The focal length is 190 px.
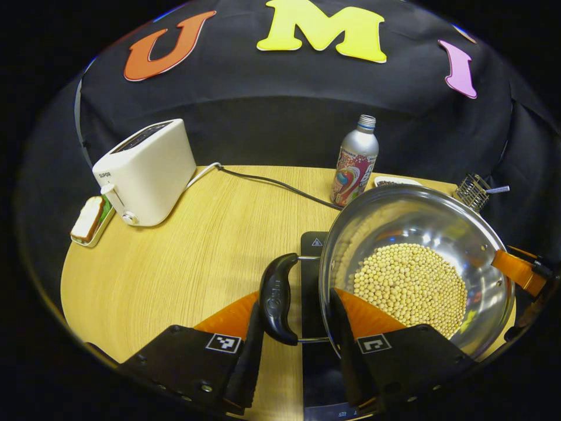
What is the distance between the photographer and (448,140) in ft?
1.215

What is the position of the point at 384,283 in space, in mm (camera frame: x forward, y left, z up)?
(165, -110, -91)

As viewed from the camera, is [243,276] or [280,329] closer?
[280,329]

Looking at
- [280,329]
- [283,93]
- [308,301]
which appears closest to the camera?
[280,329]

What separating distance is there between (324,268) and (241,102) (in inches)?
19.56

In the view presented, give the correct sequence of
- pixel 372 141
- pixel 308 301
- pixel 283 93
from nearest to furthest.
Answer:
pixel 308 301 < pixel 372 141 < pixel 283 93

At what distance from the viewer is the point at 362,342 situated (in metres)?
0.059

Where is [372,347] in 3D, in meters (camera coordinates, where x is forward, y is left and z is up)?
(0.054, -0.038, -0.070)

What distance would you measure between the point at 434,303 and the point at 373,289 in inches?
3.54

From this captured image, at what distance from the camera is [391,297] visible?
0.151 m

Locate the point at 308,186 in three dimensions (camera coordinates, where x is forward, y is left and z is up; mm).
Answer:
(402, -60, 61)

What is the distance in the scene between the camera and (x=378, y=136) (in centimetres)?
46.2

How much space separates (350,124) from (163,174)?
1.614ft

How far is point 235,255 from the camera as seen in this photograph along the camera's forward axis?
279 mm

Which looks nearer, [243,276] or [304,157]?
[243,276]

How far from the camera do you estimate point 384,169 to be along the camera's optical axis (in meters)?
0.534

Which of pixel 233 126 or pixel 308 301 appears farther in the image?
pixel 233 126

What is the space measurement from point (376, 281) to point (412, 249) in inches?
3.08

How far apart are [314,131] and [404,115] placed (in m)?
0.280

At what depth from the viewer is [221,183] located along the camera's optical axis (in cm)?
41.8

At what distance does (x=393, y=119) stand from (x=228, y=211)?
521mm

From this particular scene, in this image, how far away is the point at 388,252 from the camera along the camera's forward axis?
0.195 m

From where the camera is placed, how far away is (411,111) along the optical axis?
37.0cm
